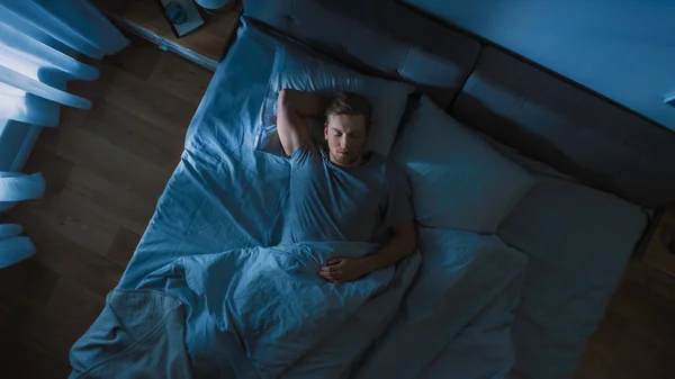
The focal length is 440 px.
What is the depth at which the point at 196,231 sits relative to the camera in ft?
5.08

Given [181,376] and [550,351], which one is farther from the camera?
[550,351]

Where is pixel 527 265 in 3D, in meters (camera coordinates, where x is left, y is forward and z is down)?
(-0.67, 1.57, 0.27)

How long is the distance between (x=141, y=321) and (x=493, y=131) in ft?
4.53

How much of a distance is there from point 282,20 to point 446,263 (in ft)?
3.40

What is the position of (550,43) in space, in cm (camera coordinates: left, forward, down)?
(-70, 146, -48)

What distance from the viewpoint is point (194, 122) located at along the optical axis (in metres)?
1.69

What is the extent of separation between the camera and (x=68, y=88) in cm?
199

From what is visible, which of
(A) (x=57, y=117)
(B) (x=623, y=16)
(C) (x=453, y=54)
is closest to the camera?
(B) (x=623, y=16)

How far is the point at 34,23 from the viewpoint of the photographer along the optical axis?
145 cm

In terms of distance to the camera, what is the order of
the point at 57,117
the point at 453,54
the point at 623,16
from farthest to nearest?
the point at 57,117 → the point at 453,54 → the point at 623,16

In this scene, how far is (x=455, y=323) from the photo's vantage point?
1443 millimetres

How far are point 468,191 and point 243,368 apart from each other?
93 cm

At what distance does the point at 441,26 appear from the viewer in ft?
5.08

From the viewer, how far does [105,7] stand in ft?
5.89

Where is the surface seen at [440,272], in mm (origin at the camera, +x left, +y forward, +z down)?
(-336, 1446, 272)

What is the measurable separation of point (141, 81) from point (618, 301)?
233cm

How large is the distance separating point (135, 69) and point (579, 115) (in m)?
1.84

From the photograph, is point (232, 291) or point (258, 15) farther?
point (258, 15)

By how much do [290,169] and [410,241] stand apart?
19.7 inches

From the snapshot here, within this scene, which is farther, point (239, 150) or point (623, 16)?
point (239, 150)

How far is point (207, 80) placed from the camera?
202cm

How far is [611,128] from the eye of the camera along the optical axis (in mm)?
1475
